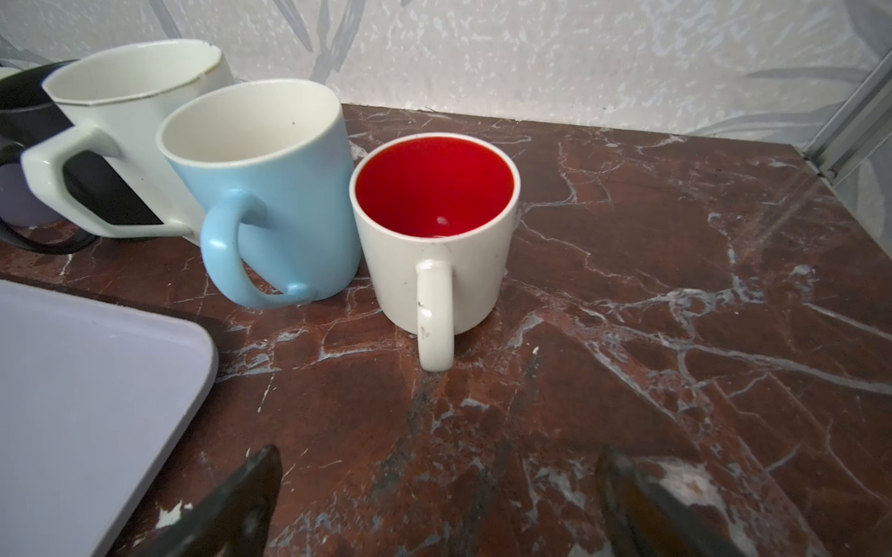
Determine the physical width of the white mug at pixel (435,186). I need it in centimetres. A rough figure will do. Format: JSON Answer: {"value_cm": 7}
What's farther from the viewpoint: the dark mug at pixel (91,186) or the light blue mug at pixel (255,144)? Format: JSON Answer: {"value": "dark mug"}
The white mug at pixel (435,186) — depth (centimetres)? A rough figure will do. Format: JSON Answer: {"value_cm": 20}
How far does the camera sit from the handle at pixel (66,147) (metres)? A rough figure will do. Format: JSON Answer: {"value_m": 0.14}
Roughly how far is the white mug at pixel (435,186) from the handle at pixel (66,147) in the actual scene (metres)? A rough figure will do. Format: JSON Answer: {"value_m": 0.18}
